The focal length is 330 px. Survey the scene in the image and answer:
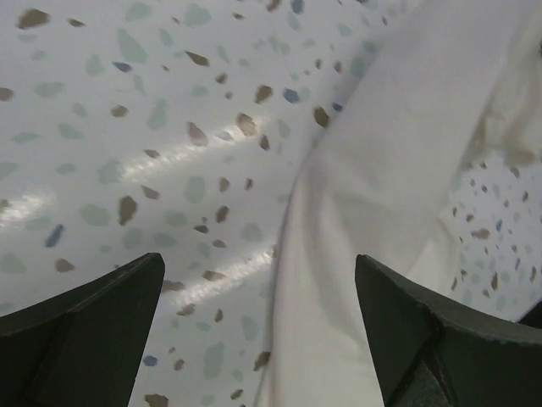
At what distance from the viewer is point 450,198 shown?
0.355m

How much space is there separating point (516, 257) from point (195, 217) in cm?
38.8

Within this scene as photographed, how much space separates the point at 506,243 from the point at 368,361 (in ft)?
0.752

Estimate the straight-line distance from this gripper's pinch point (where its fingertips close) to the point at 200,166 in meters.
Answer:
0.124

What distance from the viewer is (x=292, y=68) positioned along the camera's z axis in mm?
281

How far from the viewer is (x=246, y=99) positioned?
0.264 meters

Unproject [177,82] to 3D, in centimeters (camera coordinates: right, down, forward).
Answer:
(-7.3, -9.1, 24.3)

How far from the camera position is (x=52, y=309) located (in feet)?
0.271

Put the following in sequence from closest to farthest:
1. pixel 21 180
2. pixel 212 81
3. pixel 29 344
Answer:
pixel 29 344, pixel 21 180, pixel 212 81

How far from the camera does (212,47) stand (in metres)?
0.254

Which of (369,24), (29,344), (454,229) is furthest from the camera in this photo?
(454,229)

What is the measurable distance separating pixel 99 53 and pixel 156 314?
18.4 cm

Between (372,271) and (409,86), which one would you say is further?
(409,86)

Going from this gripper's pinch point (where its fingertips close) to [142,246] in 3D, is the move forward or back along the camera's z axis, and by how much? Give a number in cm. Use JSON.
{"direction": "forward", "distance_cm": 8.3}

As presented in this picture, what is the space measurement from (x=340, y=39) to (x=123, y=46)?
0.609 ft

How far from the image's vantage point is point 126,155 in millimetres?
228

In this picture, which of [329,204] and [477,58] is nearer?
[477,58]

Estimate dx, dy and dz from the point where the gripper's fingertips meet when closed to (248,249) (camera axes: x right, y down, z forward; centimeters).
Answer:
(-1.4, 1.0, 11.3)

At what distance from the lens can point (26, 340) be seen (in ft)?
0.216

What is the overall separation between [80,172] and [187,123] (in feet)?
0.263

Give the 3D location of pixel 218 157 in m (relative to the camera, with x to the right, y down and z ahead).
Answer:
(-0.044, -0.038, 0.254)

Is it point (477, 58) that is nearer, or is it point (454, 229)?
point (477, 58)

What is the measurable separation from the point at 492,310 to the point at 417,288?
0.358 metres

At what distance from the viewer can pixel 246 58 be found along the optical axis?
0.265 meters

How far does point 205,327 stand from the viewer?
247 millimetres

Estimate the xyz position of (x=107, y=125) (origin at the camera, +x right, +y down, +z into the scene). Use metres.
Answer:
(-0.116, -0.055, 0.224)

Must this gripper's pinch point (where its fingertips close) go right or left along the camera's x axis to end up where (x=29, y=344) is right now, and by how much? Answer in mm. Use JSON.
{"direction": "left", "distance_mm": 42}
